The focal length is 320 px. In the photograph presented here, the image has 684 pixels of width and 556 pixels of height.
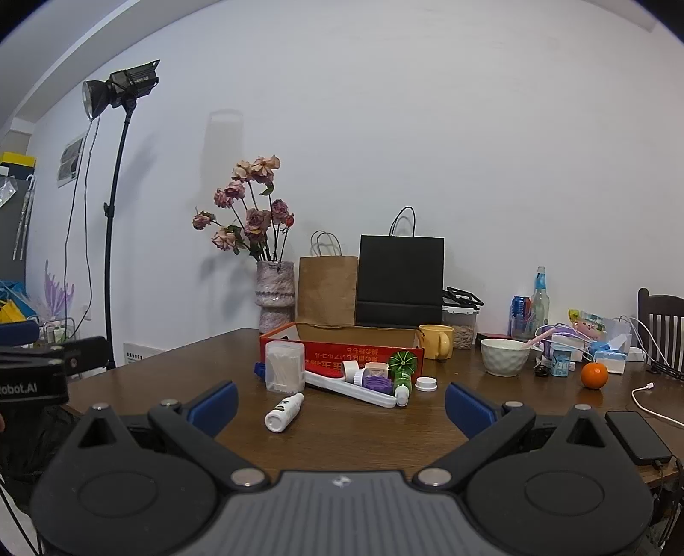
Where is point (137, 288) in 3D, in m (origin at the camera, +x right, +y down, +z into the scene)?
(-0.984, -0.098, 1.292)

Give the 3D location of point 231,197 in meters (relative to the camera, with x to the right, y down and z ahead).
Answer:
(-0.336, -0.333, 0.874)

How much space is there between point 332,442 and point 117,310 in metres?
1.512

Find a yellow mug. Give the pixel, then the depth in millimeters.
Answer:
[437,346], 772 millimeters

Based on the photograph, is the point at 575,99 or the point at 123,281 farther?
the point at 123,281

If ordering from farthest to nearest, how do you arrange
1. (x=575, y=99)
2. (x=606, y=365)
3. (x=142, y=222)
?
(x=142, y=222) → (x=575, y=99) → (x=606, y=365)

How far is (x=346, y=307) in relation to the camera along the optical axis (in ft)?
3.245

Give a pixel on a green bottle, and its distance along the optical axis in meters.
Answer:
[400,376], 0.550 meters

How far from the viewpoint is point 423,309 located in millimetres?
904

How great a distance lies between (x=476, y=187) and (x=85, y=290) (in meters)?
2.021

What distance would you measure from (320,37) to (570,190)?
1.166m

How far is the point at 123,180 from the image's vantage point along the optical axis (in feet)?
4.192

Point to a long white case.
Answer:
(350, 387)

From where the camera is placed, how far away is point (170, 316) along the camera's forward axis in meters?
1.255

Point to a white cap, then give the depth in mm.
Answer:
(425, 383), 555 mm

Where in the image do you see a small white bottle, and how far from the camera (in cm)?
(284, 411), 39.4 cm

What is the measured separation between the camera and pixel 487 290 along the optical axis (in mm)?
965

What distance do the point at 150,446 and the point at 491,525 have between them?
8.7cm

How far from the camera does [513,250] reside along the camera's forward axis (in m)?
0.929

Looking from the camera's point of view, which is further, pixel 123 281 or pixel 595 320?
pixel 123 281

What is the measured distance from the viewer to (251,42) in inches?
41.58

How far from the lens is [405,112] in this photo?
961mm

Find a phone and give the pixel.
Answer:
(639, 436)
